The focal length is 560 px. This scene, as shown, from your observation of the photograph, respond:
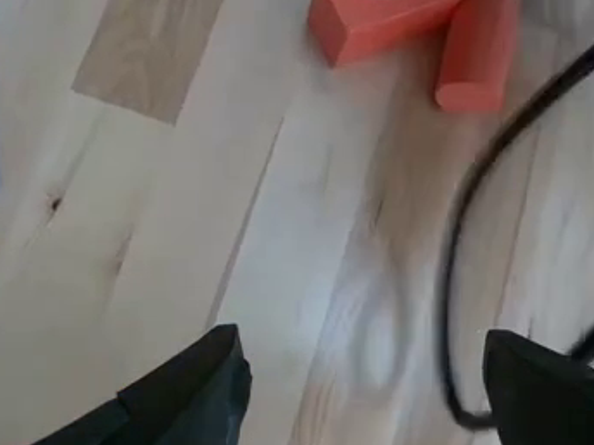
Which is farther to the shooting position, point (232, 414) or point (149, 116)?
point (149, 116)

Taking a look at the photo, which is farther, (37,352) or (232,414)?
(37,352)

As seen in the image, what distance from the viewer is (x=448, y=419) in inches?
9.32

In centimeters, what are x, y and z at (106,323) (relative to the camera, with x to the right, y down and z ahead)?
(-7.7, 4.1, 22.6)

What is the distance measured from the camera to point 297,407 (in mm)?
229

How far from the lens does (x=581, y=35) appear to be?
0.29m

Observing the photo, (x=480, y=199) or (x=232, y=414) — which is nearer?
(x=232, y=414)

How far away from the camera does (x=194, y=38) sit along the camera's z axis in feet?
0.85

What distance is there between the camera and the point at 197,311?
233 mm

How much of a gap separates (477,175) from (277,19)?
0.12m

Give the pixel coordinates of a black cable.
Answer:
(449, 276)

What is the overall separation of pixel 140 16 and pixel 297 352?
16.4 centimetres

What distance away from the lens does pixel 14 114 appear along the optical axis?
24.0 cm

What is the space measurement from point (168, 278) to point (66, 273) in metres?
0.04

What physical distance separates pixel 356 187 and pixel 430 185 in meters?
0.04

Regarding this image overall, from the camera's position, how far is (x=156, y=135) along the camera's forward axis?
0.25 metres

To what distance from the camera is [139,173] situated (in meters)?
0.24

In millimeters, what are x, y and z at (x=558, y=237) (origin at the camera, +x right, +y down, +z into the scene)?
(126, 7, 263)
